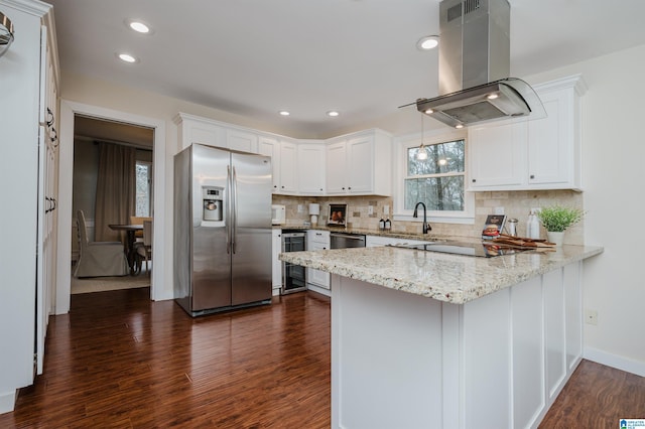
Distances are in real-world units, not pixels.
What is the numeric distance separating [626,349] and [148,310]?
14.6 ft

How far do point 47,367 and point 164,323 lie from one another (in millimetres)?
975

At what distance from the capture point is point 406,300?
1230mm

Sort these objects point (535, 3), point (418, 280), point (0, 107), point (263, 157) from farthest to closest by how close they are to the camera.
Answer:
point (263, 157) > point (535, 3) > point (0, 107) > point (418, 280)

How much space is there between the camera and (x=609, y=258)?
255cm

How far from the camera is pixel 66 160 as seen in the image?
10.9 feet

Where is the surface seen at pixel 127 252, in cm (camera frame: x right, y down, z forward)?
(-362, 70, 580)

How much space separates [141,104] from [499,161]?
3959 mm

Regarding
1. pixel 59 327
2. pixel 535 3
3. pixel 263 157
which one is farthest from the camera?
pixel 263 157

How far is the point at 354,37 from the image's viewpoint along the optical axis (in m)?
2.50

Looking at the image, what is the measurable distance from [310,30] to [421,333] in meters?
2.28

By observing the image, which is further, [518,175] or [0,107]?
[518,175]

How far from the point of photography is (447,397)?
1089mm

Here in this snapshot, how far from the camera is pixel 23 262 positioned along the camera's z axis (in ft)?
5.78

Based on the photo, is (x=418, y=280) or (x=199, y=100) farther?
(x=199, y=100)

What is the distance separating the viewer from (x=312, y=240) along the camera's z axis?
178 inches

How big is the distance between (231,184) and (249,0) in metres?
1.96

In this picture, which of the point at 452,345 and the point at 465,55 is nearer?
the point at 452,345

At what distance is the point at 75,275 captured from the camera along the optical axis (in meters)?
5.07

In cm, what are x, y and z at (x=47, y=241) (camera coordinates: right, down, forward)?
(-219, 21, 250)

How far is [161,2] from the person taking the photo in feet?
6.92

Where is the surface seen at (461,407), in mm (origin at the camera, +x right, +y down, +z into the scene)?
(470, 655, 1062)

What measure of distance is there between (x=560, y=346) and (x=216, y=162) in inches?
135
